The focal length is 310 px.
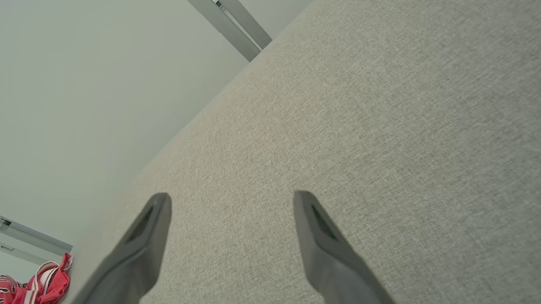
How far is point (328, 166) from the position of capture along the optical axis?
233 mm

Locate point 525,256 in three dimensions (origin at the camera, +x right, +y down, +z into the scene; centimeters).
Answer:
(11.0, 4.6, 14.4)

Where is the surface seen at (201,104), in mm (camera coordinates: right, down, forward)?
(-184, -125, 814)

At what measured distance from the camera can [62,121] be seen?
766 millimetres

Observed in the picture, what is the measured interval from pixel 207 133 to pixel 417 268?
0.990 feet

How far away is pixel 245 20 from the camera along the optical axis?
0.723 m

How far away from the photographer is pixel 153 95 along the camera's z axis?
774mm

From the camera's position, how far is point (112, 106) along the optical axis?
770 mm

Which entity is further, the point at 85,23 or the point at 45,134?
the point at 45,134

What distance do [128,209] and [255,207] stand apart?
0.989 ft

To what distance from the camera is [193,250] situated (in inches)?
11.02

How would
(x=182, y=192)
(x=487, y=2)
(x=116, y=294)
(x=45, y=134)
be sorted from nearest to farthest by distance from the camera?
(x=116, y=294)
(x=487, y=2)
(x=182, y=192)
(x=45, y=134)

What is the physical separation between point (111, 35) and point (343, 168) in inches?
26.54

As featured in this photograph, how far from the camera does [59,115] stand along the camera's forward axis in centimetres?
75.6

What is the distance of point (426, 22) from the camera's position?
0.252 metres

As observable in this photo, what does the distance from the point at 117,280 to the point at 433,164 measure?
0.177 metres

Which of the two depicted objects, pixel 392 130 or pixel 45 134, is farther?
pixel 45 134

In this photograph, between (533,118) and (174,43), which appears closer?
(533,118)

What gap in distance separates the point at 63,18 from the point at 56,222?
69.4 cm

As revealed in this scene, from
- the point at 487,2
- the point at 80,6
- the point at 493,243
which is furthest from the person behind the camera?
the point at 80,6

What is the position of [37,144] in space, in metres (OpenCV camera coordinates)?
(-0.667, -0.025, 0.789)

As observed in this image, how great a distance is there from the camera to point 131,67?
725 millimetres

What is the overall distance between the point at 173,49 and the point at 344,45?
533 millimetres
